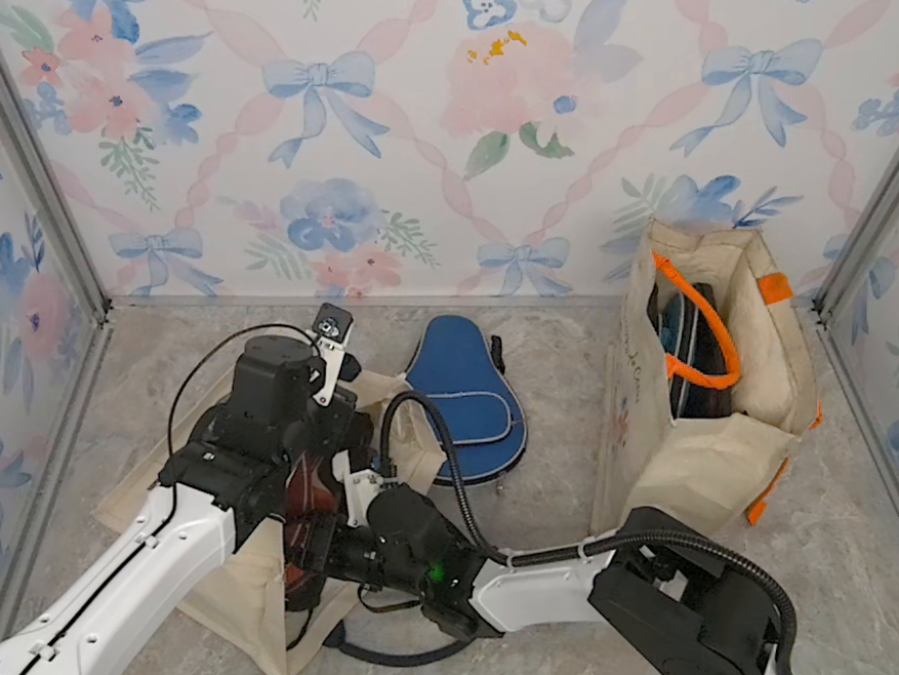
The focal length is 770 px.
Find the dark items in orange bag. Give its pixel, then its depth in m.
(688, 336), 0.932 m
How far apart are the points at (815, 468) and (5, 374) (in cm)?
109.2
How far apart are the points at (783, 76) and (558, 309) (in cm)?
44.3
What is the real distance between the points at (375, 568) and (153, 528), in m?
0.32
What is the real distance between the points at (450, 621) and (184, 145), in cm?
73.0
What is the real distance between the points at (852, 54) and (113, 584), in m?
1.01
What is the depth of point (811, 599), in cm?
92.6
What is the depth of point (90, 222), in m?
1.14
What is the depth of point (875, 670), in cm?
87.3
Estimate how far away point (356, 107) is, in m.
1.01
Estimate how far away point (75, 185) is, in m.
1.09
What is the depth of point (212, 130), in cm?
103.3
